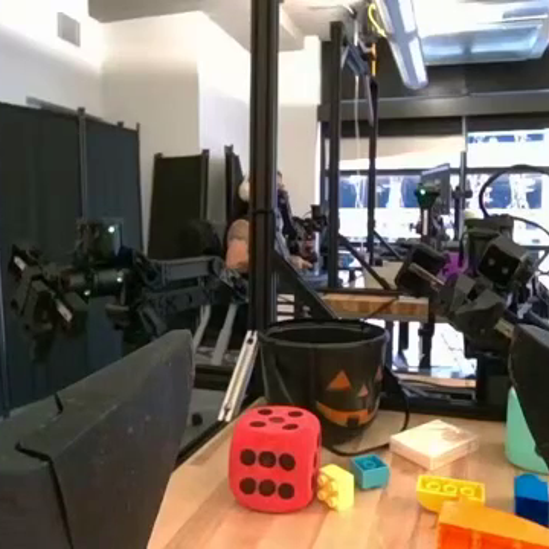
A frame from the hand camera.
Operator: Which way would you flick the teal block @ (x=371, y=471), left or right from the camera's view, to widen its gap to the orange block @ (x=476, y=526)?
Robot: Left.
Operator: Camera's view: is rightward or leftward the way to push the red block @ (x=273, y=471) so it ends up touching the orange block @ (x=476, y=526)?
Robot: Rightward.
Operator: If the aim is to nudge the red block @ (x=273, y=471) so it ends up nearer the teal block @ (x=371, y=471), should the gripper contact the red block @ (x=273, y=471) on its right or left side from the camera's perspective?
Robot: Left.
